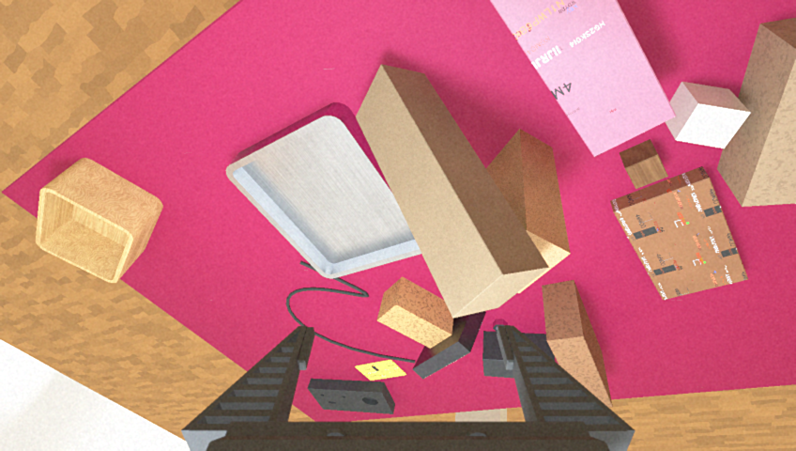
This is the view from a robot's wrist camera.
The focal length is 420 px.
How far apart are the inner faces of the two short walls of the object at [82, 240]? roughly 0.140 m
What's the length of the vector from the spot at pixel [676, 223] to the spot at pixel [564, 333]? roughly 0.171 m
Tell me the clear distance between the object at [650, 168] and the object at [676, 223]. roughly 0.026 m
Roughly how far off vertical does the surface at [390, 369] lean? roughly 90 deg
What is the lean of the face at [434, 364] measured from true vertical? roughly 72 deg
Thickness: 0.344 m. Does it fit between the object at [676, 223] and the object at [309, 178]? no
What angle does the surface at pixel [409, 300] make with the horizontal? roughly 90 deg
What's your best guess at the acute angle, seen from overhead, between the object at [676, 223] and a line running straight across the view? roughly 52 deg
